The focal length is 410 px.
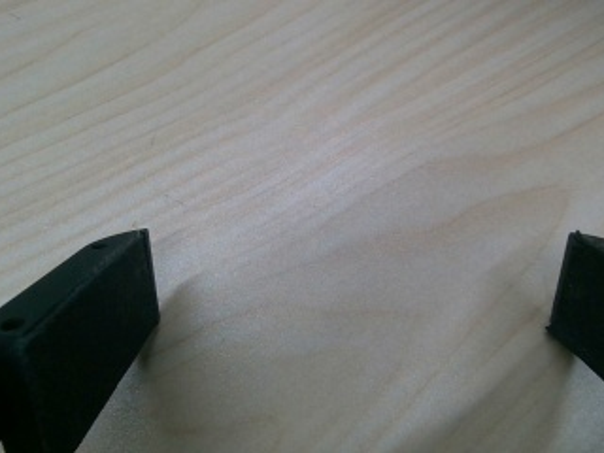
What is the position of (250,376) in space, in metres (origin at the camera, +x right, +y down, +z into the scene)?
(-0.012, 0.034, 0.093)

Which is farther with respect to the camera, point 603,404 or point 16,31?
point 16,31

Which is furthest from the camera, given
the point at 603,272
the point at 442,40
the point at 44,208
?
the point at 442,40

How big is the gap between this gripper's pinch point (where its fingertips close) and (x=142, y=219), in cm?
5.8

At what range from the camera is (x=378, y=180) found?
114 mm

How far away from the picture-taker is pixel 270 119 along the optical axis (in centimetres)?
12.5

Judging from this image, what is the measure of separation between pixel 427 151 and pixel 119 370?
0.309ft

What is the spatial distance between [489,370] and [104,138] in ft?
0.405

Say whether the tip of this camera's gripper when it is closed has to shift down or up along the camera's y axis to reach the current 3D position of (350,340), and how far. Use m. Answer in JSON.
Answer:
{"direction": "down", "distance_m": 0.020}

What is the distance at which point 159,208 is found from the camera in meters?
0.114

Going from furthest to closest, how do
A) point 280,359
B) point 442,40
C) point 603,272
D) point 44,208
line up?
point 442,40 > point 44,208 > point 280,359 > point 603,272

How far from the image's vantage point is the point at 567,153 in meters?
0.115

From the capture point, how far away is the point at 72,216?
0.114 metres

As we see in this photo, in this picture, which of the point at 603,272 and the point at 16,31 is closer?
the point at 603,272

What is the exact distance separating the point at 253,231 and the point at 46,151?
7.0 cm

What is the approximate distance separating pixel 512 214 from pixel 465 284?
0.081 ft

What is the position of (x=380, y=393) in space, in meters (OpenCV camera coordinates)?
(0.017, 0.037, 0.090)

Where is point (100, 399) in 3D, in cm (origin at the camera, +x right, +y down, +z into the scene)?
(-3.3, 2.8, 6.8)

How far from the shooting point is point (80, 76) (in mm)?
138

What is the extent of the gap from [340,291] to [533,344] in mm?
46

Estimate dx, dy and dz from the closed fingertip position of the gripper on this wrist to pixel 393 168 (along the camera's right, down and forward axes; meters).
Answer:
(0.012, -0.023, 0.003)

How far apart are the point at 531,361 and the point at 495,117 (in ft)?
0.232

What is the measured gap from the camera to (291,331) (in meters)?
0.097

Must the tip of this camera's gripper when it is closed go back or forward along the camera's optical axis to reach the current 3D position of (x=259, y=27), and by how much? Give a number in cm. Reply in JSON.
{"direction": "forward", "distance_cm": 3.2}

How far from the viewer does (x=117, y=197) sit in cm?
11.6

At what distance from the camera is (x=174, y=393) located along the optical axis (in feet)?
0.304

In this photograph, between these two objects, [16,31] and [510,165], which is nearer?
[510,165]
